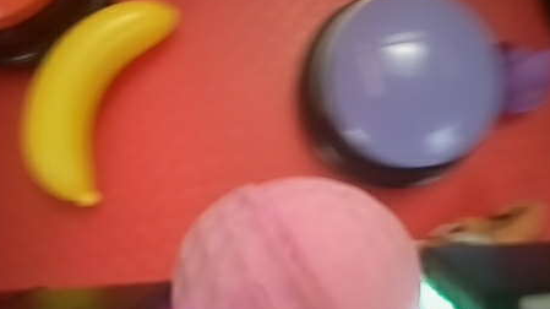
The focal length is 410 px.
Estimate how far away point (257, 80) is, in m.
0.186
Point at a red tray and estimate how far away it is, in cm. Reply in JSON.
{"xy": [197, 122], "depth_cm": 18.2}
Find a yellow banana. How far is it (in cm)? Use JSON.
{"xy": [75, 72], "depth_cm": 15.6}
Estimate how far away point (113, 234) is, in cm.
17.6
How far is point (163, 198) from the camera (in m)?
0.179
